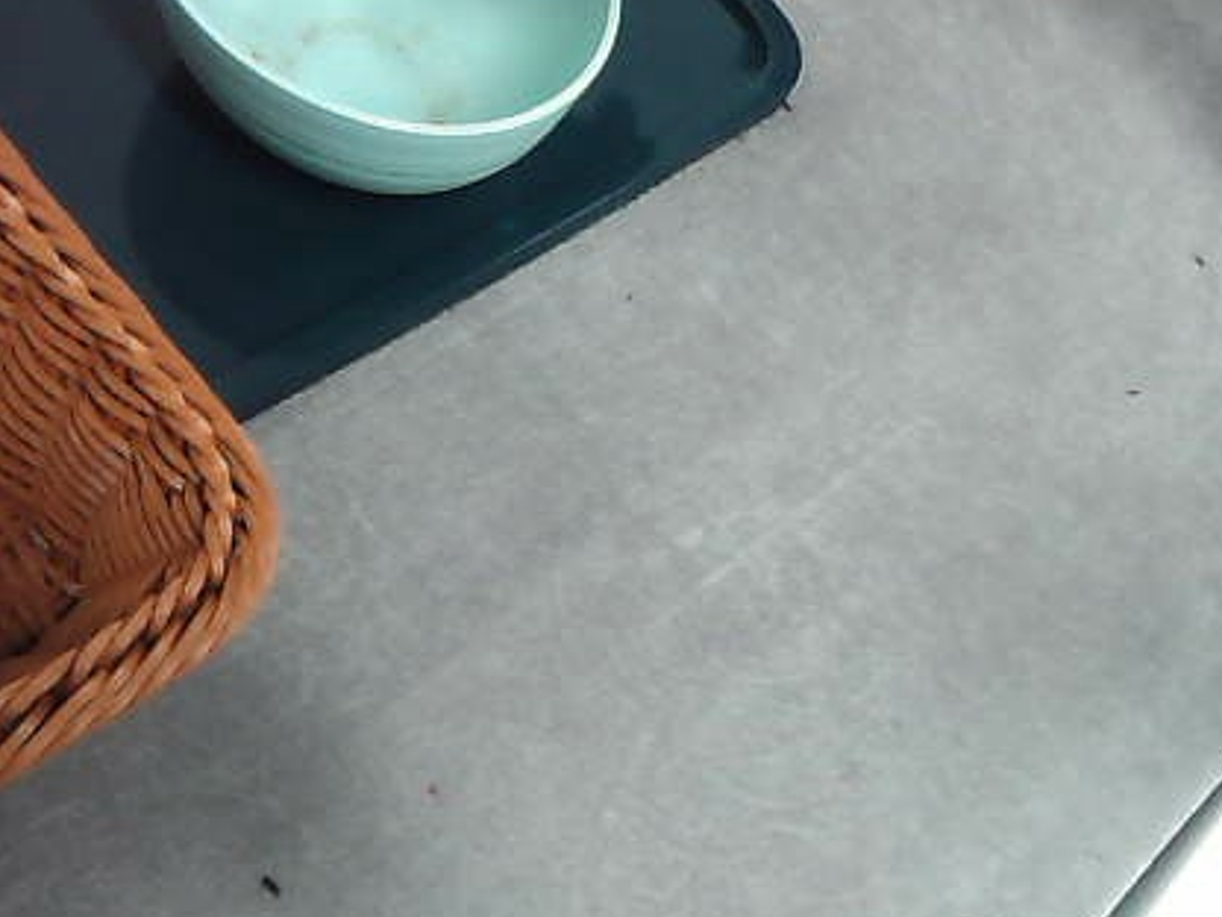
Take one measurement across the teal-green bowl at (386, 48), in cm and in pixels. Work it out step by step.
Real size ≈ 10.2 cm
Opposite edges: (192, 72), (600, 72)
Apparent size = 600 − 192 = 408 px
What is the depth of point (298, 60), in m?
0.38
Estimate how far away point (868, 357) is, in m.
0.42
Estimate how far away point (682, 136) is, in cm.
41.8
